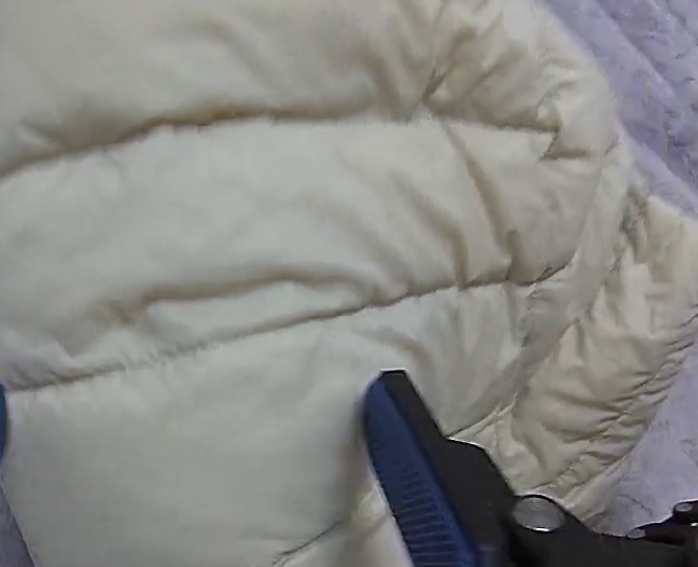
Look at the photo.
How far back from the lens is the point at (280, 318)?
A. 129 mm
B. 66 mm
A
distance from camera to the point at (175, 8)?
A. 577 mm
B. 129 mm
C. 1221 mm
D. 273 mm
B
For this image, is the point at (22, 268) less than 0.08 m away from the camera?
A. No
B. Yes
A
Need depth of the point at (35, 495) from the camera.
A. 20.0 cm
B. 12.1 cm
B
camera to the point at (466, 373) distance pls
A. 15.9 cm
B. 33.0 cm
A
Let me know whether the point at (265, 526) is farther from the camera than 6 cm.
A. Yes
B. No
A
